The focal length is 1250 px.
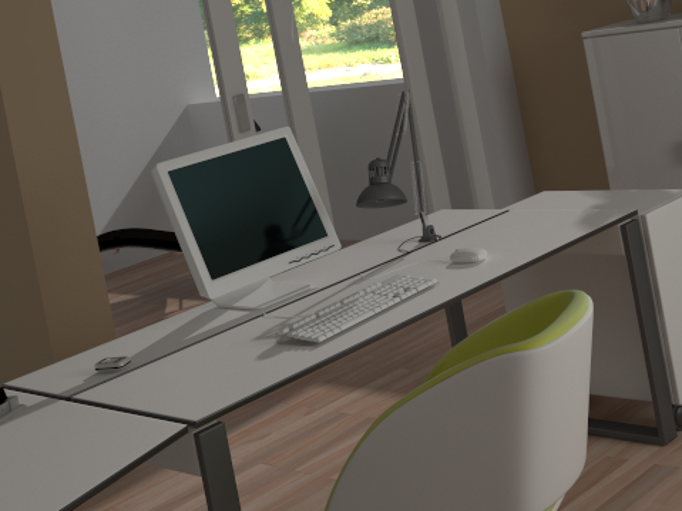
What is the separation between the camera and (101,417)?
282cm

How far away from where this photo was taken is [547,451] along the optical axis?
2.39 metres

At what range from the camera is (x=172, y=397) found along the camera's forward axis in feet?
9.35

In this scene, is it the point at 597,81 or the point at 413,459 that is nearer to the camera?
the point at 413,459

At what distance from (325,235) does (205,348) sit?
582 mm

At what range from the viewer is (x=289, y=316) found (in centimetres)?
331

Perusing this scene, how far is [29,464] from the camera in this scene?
103 inches

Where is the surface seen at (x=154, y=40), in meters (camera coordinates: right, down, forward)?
(-1.23, -1.40, 8.25)

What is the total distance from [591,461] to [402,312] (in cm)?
100

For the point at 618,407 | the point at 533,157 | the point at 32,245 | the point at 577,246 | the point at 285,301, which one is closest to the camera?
the point at 285,301

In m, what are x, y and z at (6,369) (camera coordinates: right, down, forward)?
(-1.23, 0.40, 4.94)

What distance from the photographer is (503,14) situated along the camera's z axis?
20.4ft

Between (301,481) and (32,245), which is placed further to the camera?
(32,245)

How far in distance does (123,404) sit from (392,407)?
2.28ft

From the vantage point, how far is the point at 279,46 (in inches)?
213

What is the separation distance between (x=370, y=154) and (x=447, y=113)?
0.61 metres

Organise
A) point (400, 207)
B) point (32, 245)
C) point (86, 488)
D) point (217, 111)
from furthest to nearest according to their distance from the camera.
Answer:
point (217, 111)
point (400, 207)
point (32, 245)
point (86, 488)

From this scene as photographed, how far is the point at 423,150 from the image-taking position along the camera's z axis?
599 cm

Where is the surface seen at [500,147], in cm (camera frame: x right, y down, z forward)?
(79, -53, 626)

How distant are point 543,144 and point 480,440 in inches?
161

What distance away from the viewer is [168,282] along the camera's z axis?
7.48 meters

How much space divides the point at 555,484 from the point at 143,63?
624 cm

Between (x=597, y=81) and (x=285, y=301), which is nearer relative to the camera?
(x=285, y=301)
